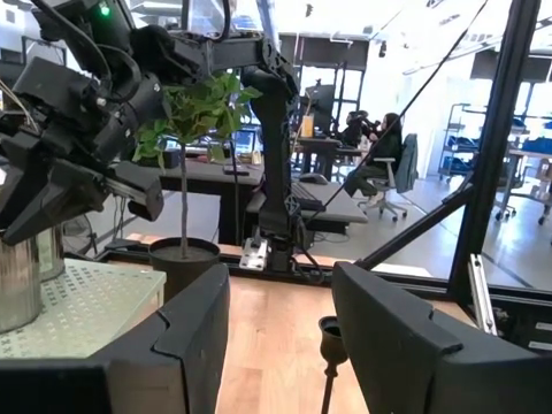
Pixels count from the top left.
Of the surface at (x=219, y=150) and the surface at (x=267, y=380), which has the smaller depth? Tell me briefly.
Going with the surface at (x=267, y=380).
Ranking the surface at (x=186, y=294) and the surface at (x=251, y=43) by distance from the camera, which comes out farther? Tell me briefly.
It's the surface at (x=251, y=43).
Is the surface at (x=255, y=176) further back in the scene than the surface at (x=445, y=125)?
no
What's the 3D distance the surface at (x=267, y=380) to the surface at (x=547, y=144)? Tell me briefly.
526.2 cm or so.
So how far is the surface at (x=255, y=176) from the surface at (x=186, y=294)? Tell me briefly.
Estimated: 105.1 cm.
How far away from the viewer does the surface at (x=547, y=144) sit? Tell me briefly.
The depth is 458.9 cm.
